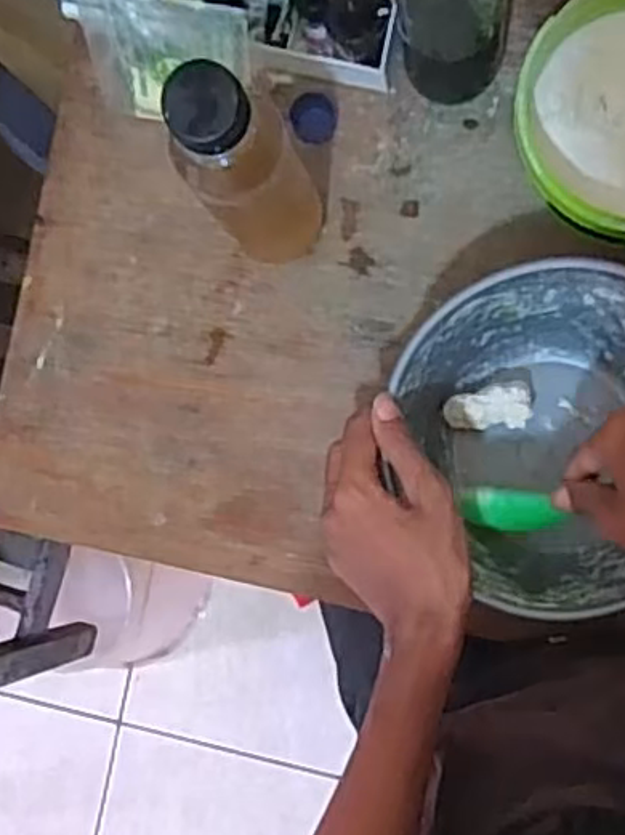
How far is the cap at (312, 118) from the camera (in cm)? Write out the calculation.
Opposite edges: (314, 91), (314, 146)
Actual span ≈ 3.7 cm
Apparent span = 146 - 91 = 55 px
Focal length ≈ 930 px
Distance from the camera = focal length × actual span / apparent span = 930 × 3.7 / 55 = 62.6 cm
